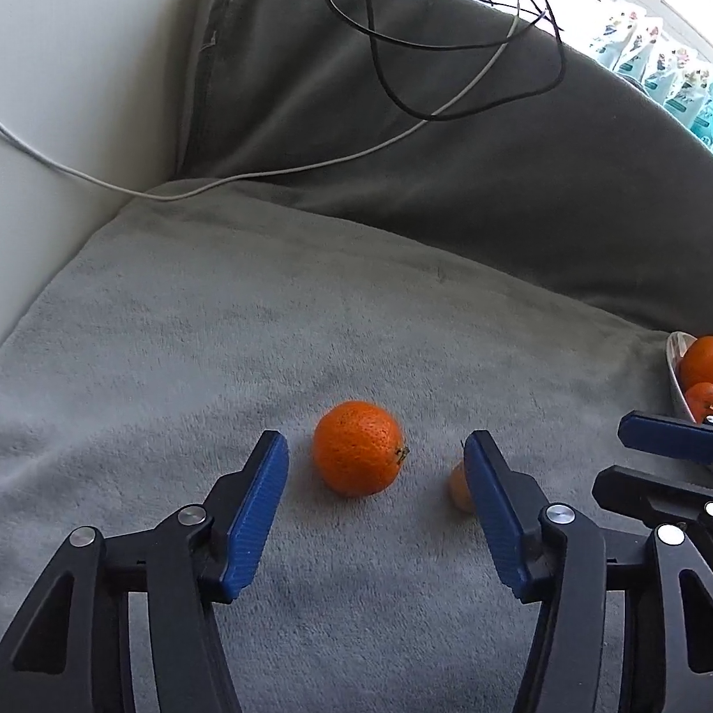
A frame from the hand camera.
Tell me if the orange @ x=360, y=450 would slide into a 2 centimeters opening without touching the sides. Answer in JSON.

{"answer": false}

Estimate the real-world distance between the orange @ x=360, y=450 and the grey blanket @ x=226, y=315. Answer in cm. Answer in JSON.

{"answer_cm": 10}

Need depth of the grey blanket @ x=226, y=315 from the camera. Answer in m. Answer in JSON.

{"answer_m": 0.19}

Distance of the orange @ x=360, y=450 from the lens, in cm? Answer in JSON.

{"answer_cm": 13}

